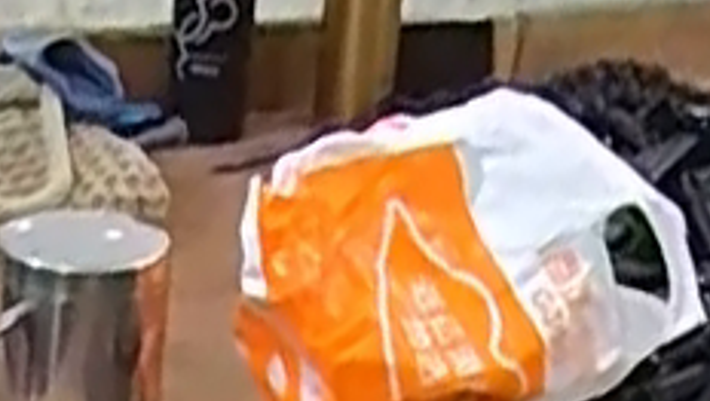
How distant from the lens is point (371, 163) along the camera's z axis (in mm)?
791

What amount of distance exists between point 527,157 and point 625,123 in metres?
0.41

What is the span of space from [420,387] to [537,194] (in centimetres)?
11.2

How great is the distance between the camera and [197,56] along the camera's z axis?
1.30 meters

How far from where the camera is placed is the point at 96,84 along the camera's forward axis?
3.710 feet

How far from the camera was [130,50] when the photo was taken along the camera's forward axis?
1.23 metres

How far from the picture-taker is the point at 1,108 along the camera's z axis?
1.15 meters

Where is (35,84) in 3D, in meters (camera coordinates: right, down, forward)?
(-0.216, -0.079, 1.159)

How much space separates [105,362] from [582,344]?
0.21 m

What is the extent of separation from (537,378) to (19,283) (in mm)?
232

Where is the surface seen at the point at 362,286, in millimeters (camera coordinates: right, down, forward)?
(3, 37, 760)

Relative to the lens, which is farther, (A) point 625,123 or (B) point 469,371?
(A) point 625,123

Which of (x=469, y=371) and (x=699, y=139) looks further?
(x=699, y=139)

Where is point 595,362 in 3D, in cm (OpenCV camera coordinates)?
(10.7, 7.3, 79.2)

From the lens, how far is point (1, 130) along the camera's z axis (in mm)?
1147

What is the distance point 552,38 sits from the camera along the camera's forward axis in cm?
154.9

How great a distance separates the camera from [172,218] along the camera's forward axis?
3.764 ft

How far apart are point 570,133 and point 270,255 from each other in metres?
0.17

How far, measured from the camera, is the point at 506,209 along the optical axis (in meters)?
0.80

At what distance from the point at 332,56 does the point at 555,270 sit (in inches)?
23.16
